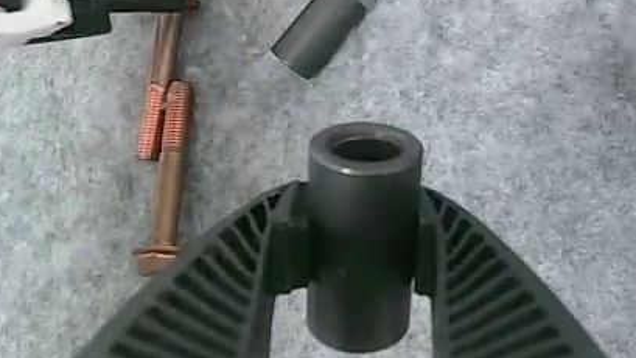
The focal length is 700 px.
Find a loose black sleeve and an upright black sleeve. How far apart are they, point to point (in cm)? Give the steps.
Loose black sleeve: pixel (318, 28), depth ≈ 24.8 cm
Upright black sleeve: pixel (364, 254), depth ≈ 11.6 cm
Gap across the image ≈ 5.4 cm
Depth gap = 24.8 − 11.6 = 13.2 cm
Distance = √(gap across the image² + depth gap²) = √(5.4² + 13.2²) = 14.3 cm
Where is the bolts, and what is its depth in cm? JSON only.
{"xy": [167, 125], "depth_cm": 26.8}
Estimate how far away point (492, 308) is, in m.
0.097
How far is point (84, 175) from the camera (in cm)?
29.0
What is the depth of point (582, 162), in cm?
21.3
